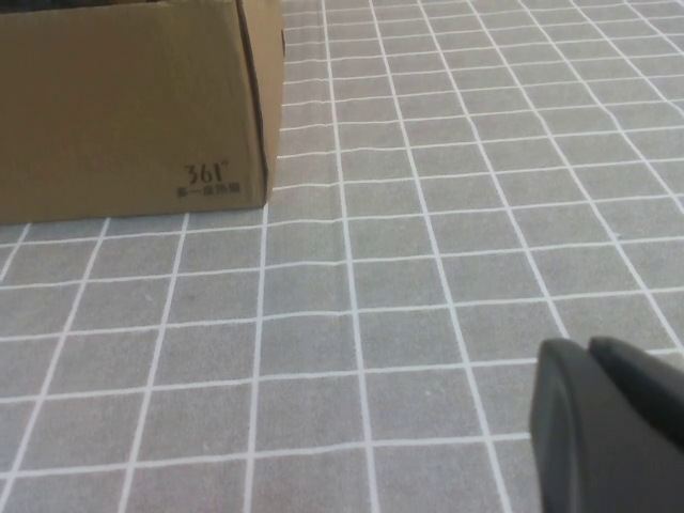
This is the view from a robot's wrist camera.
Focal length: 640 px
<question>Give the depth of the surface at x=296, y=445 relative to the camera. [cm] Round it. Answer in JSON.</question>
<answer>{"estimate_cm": 26}</answer>
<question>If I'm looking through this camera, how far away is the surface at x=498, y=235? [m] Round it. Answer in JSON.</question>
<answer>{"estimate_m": 0.36}</answer>
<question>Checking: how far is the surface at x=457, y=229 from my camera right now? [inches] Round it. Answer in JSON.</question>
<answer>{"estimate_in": 14}</answer>
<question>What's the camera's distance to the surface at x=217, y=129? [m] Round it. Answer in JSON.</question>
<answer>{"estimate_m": 0.35}</answer>
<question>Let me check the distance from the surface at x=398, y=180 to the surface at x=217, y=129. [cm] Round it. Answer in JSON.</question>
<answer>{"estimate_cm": 12}</answer>
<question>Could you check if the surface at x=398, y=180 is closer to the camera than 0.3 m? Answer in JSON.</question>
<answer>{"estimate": false}</answer>
